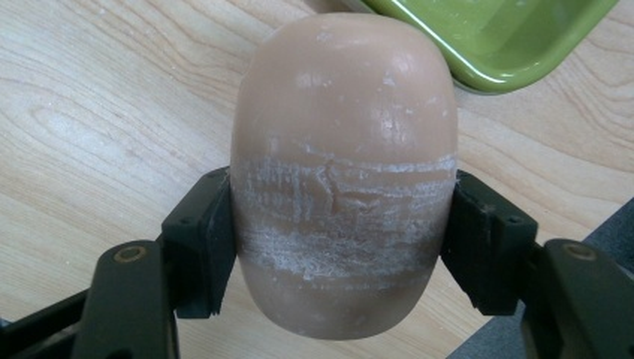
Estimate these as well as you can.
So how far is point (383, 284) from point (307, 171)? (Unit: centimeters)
3.4
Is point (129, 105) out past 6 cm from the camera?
Yep.
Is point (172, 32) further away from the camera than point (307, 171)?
Yep.
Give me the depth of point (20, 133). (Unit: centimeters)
13.9
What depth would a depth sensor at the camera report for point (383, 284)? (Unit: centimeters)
7.8
